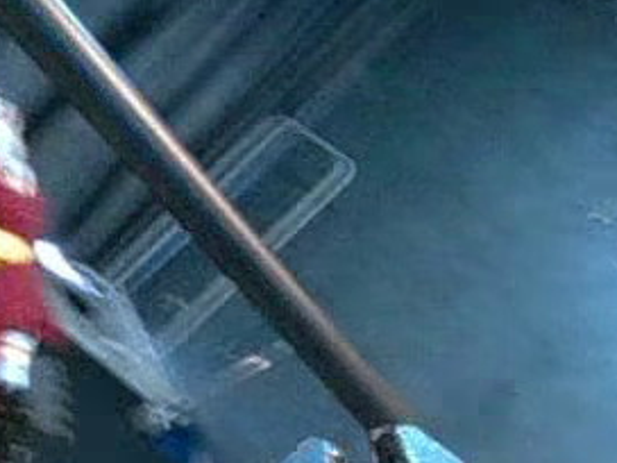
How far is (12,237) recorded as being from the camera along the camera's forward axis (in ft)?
4.60

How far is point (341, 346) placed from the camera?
40.7cm

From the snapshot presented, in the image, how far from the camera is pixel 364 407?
41.9 centimetres

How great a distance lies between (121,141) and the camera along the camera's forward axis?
36.0 centimetres
